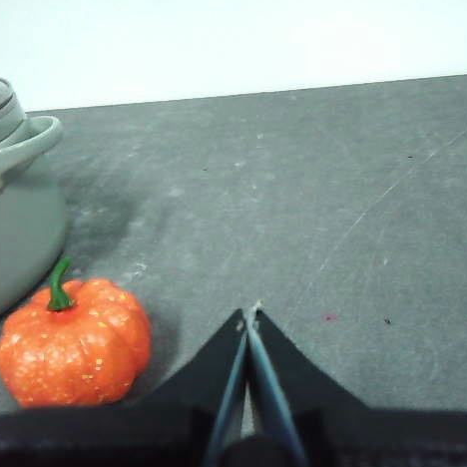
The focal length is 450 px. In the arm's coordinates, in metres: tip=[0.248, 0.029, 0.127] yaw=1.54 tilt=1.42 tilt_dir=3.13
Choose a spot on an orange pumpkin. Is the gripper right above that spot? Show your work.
Orange pumpkin: pixel (75, 346)
Going straight down, the gripper lands: below the picture
Gap right in the picture ≈ -0.095 m
Gap up in the picture ≈ 0.071 m
Picture right, in the arm's axes = (cos(yaw), sin(yaw)) = (cos(1.54), sin(1.54)) = (0.031, 1.000)
Picture up, in the arm's axes = (-sin(yaw), cos(yaw)) = (-1.000, 0.031)
Move = gap right * picture right + gap up * picture up = -0.095 * (0.031, 1.000) + 0.071 * (-1.000, 0.031) = (-0.074, -0.093) m
Goal = tip + move = (0.248, 0.029) + (-0.074, -0.093) = (0.174, -0.064) m
Distance to move = sqrt((-0.074)^2 + (-0.093)^2) = 0.119 m
Lined up (within 0.02 m)? 0.119 >= 0.02, so no
